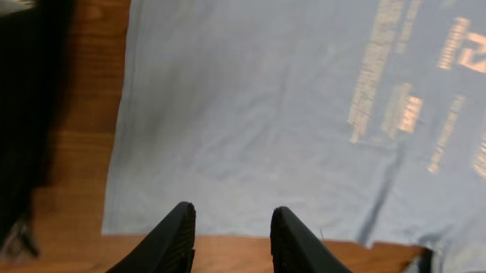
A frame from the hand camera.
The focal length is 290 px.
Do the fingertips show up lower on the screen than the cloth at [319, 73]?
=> Yes.
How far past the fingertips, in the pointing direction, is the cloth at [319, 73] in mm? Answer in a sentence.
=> The axial distance from the jaws to the cloth at [319, 73] is 224 mm.
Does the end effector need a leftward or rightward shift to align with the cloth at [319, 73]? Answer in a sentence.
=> With respect to the fingers, the cloth at [319, 73] is located on the right.
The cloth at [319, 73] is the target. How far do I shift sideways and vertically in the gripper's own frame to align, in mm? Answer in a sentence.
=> To line the gripper up with the cloth at [319, 73] in its own frame, it should move 90 mm to the right and 22 mm down.
